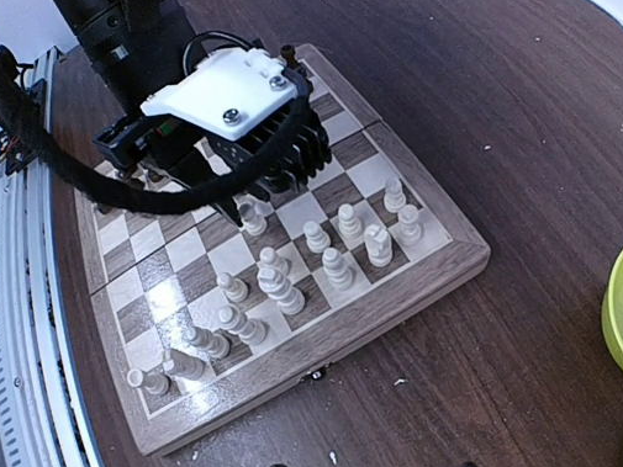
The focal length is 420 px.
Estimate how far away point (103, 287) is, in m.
0.303
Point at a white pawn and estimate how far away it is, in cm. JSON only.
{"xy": [273, 281], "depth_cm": 25.9}
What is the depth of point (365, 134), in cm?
32.7
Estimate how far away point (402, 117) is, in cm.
36.3
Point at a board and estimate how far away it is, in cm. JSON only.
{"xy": [152, 268], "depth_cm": 30.3}
